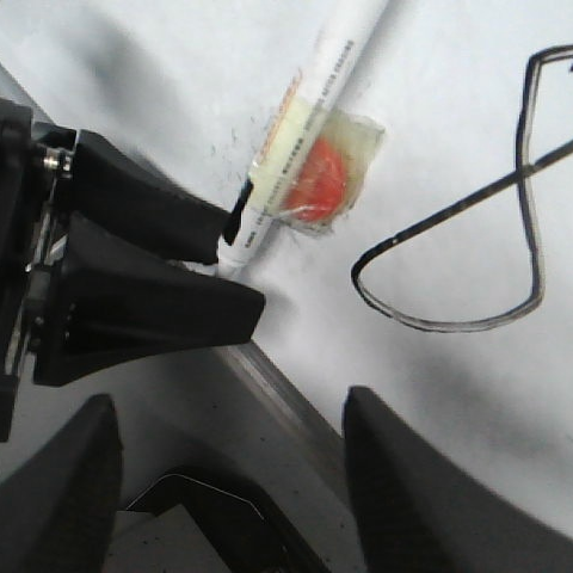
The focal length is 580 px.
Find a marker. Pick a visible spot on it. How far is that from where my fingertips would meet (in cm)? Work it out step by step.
Where the fingertips would meet: pixel (230, 432), depth ≈ 11.7 cm
Marker: pixel (313, 92), depth ≈ 19.0 cm
Ahead = object depth - fingertip depth = 19.0 - 11.7 = 7.3 cm
Right of the fingertips ≈ 2.7 cm
Down from the fingertips ≈ -9.1 cm
Straight-line distance = √(ahead² + right² + down²) = √(7.3² + 2.7² + (-9.1)²) = 12.0 cm
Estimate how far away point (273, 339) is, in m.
0.248
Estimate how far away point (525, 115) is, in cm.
16.0
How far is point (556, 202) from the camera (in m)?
0.160
